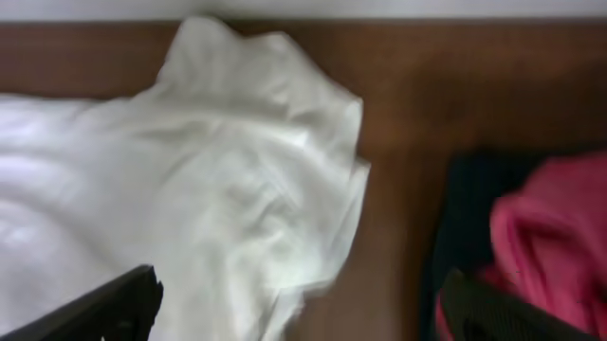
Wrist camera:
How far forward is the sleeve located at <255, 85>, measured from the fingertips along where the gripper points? Approx. 21.4cm.
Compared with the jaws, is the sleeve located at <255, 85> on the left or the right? Left.
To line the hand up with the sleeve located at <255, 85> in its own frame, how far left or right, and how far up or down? Left 4.2cm / up 2.4cm.
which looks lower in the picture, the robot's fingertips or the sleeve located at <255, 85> The robot's fingertips.
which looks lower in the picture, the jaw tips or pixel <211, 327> Pixel <211, 327>.
